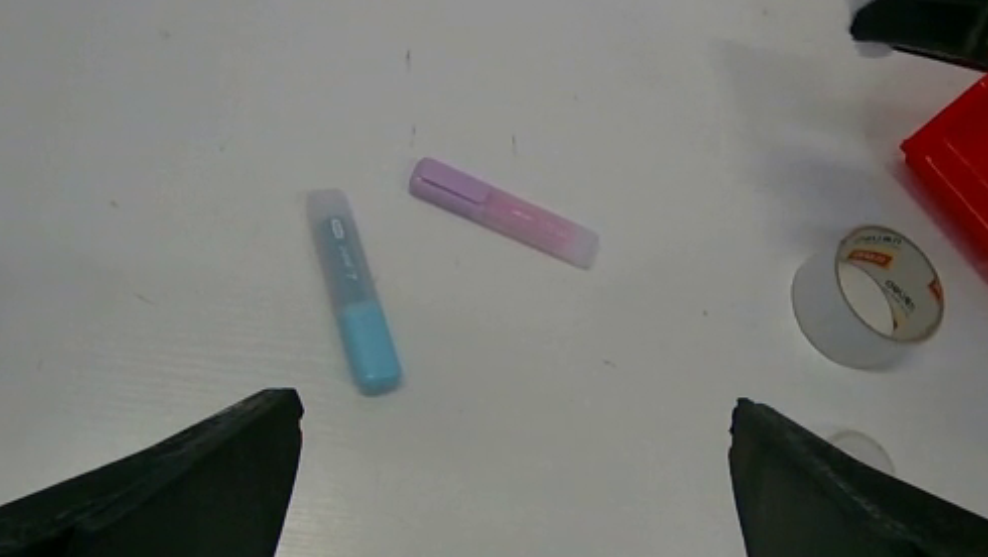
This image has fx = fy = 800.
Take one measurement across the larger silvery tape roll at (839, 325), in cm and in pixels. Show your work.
Real span ≈ 9.7 cm
Edge pixels: (809, 340), (928, 261)
Span in pixels = √((928 − 809)² + (340 − 261)²) = 143 px
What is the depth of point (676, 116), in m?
0.553
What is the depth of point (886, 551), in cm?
8.1
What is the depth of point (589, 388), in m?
0.456
